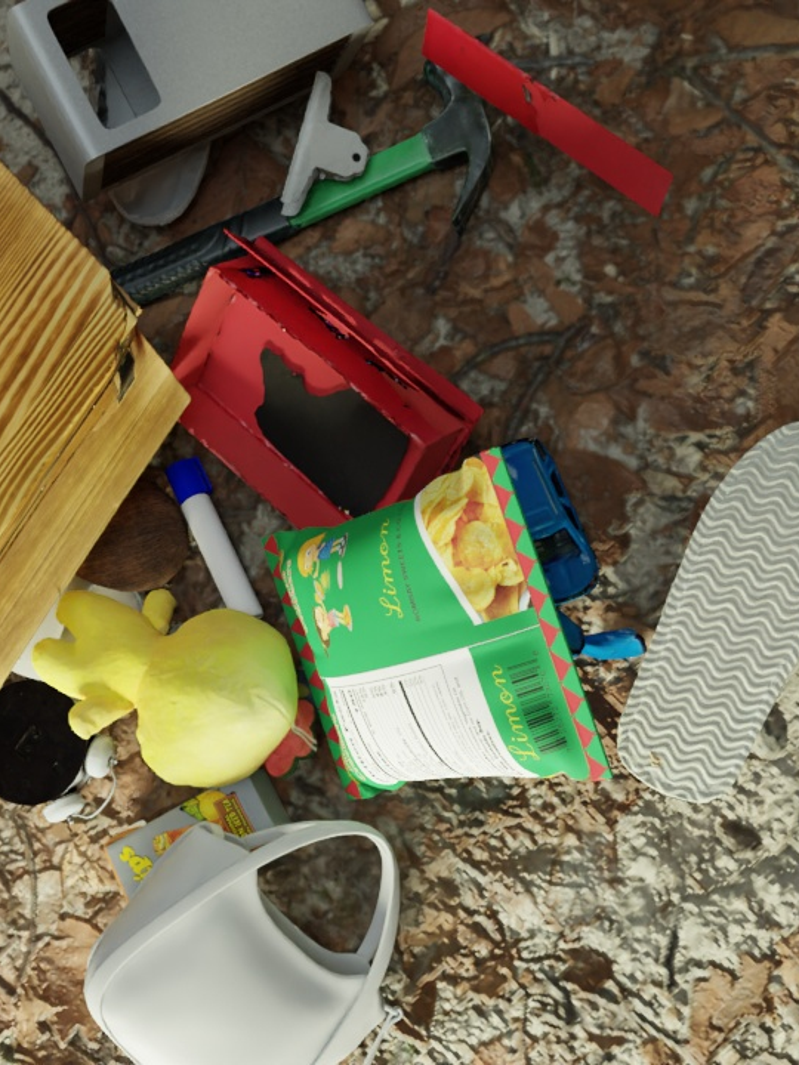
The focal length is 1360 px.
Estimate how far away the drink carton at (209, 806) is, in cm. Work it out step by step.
Opposite edges: (113, 868), (275, 792)
True span across the line of sight ≈ 12.9 cm
Apparent span = √((275 - 113)² + (868 - 792)²) = 179 px
Depth = focal length · true span / apparent span = 1360 · 12.9 / 179 = 98.0 cm
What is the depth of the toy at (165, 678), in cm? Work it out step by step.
Opposite edges: (34, 669), (296, 669)
True span across the line of sight ≈ 18.4 cm
Apparent span = 296 - 34 = 262 px
Depth = focal length · true span / apparent span = 1360 · 18.4 / 262 = 95.5 cm
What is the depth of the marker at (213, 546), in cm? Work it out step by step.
Opposite edges: (181, 458), (245, 614)
True span across the line of sight ≈ 12.7 cm
Apparent span = √((245 - 181)² + (614 - 458)²) = 169 px
Depth = focal length · true span / apparent span = 1360 · 12.7 / 169 = 102.2 cm
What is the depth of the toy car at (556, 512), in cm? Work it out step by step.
Opposite edges: (524, 439), (579, 597)
True span across the line of sight ≈ 11.6 cm
Apparent span = √((579 - 524)² + (597 - 439)²) = 167 px
Depth = focal length · true span / apparent span = 1360 · 11.6 / 167 = 94.5 cm
